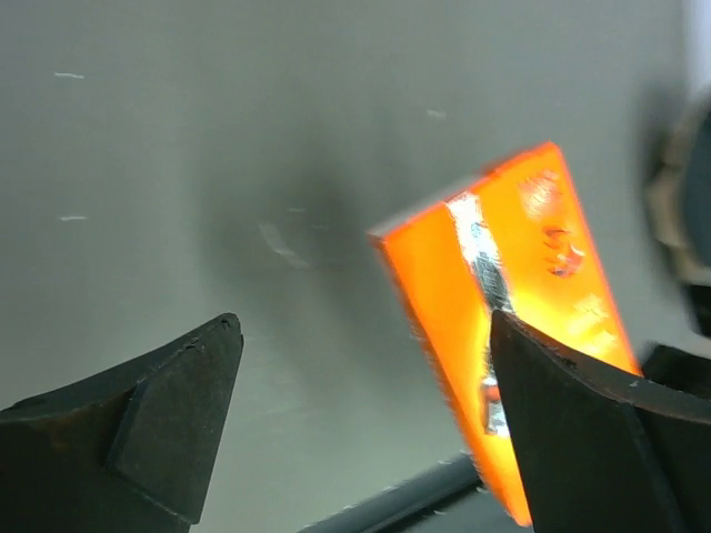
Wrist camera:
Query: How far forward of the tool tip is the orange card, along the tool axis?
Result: 58 mm
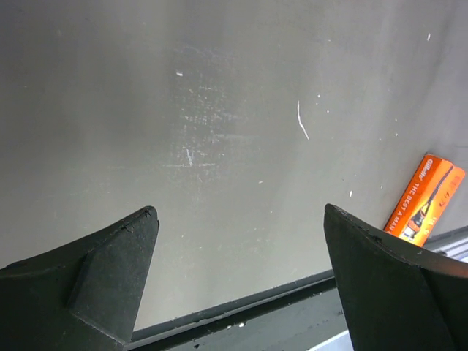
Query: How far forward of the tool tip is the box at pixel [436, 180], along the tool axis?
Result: 172 mm
